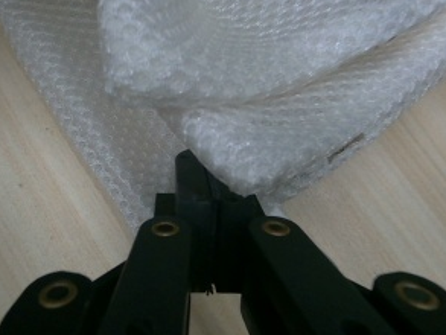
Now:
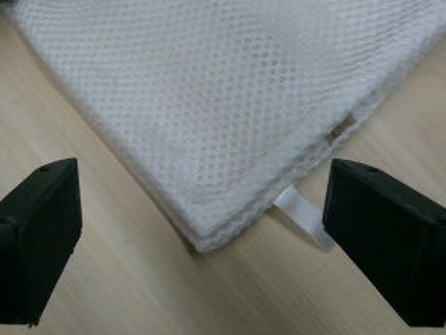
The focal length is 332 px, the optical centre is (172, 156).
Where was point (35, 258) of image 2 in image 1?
on the gripper
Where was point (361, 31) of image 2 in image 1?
out of view
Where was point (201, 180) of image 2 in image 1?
hidden
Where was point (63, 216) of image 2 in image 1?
on the gripper
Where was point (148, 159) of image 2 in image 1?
hidden
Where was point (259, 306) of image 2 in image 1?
out of view
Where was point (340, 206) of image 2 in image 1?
on the gripper
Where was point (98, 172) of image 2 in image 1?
hidden
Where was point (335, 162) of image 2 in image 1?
on the gripper
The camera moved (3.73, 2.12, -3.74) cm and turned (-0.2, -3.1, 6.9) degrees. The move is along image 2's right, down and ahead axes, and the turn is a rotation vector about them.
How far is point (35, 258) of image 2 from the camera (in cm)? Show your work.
In image 1: it moves with the camera, so can't triangulate
Estimated depth ≈ 6.8 cm
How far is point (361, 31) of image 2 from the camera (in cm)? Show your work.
In image 1: out of view, so can't triangulate
Estimated depth ≈ 15.0 cm
